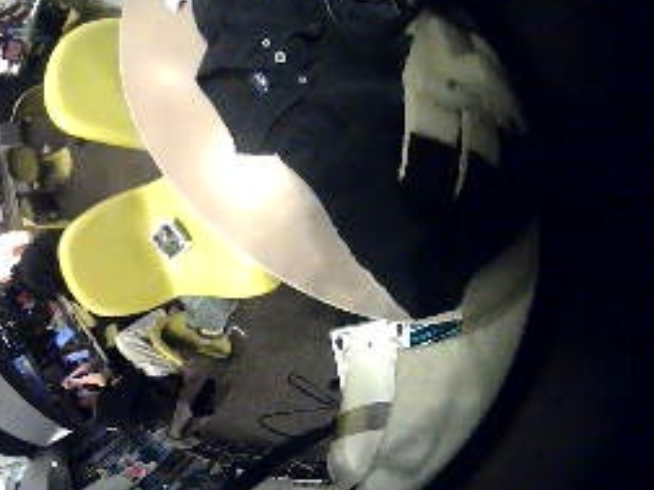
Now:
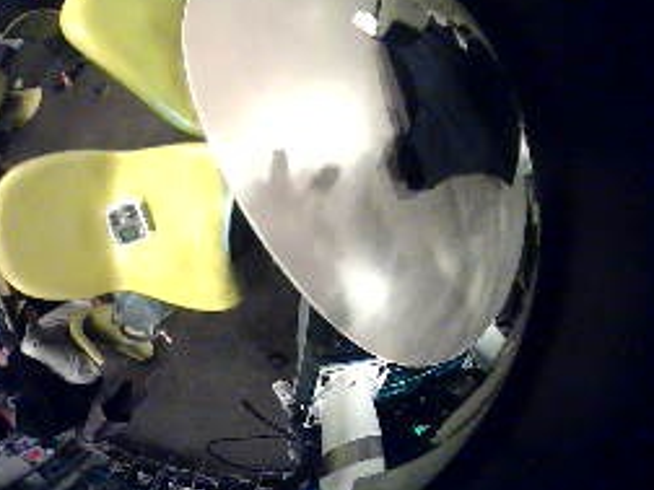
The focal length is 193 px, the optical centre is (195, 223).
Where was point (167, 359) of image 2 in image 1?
[245, 352]
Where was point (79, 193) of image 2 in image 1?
[125, 228]
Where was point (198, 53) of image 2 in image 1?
[144, 117]
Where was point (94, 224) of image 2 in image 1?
[144, 247]
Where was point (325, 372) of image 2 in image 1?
[341, 333]
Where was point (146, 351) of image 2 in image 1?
[225, 348]
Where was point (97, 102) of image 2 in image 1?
hidden
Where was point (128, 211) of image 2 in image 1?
[165, 230]
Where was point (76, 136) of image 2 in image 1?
[113, 177]
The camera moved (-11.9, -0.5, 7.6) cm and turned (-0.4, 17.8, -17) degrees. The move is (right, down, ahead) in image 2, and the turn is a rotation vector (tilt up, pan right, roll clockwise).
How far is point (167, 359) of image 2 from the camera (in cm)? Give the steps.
In image 1: (245, 352)
Lens distortion: too large to triangulate
Depth by eye ≈ 121.8 cm
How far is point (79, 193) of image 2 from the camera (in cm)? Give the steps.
In image 1: (125, 228)
Lens distortion: too large to triangulate
Depth by eye ≈ 55.3 cm
